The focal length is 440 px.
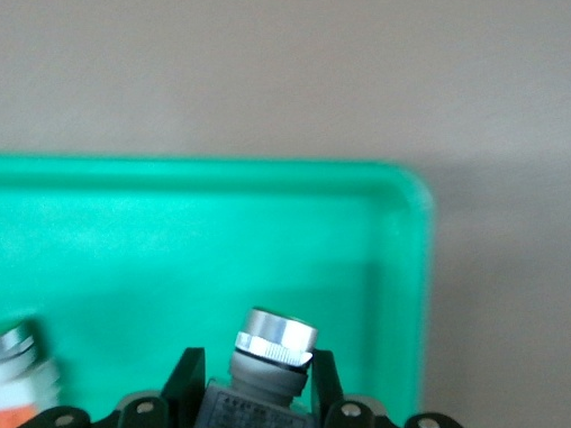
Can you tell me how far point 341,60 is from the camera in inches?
10.01

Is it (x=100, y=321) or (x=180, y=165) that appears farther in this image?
(x=100, y=321)

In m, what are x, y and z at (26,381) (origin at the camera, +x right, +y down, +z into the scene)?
(-0.145, 0.093, 0.238)

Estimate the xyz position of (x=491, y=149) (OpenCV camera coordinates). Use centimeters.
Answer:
(12.5, -3.9, 26.5)

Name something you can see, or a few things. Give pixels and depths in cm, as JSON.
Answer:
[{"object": "green tray", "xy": [204, 244], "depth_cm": 26.0}, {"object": "orange block", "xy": [2, 379], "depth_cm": 23.6}]

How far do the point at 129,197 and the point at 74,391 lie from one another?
0.417 feet

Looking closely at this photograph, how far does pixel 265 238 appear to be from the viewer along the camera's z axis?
0.859ft

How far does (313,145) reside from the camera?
0.258 metres

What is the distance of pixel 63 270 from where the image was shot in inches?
10.11

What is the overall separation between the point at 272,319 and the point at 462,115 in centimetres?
18.6

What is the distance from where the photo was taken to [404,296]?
24.5 cm

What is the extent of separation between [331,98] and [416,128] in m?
0.054

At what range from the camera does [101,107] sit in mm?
249

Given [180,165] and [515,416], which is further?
[515,416]

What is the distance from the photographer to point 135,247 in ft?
0.846

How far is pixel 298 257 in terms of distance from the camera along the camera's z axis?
10.40 inches

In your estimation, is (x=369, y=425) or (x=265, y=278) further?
(x=265, y=278)

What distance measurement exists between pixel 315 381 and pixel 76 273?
179 mm
